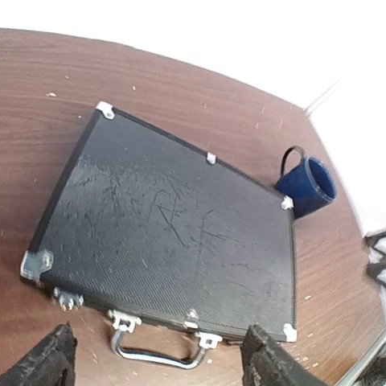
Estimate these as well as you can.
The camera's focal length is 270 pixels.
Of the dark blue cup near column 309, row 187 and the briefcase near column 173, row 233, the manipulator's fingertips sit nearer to the briefcase.
